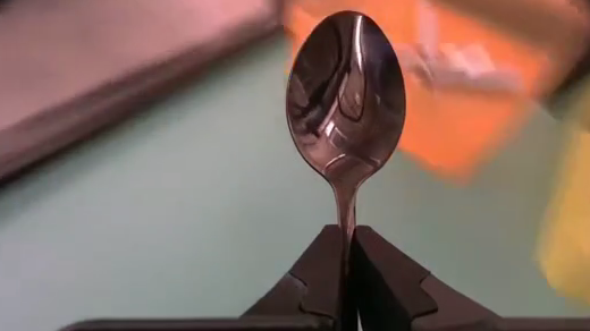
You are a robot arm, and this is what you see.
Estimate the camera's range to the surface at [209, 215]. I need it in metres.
0.232 m
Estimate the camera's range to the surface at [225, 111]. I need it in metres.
0.293 m
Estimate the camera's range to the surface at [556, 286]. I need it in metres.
0.216 m
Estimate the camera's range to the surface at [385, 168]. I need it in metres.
0.269 m
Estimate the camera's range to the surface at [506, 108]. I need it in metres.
0.324 m
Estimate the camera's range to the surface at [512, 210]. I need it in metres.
0.251 m
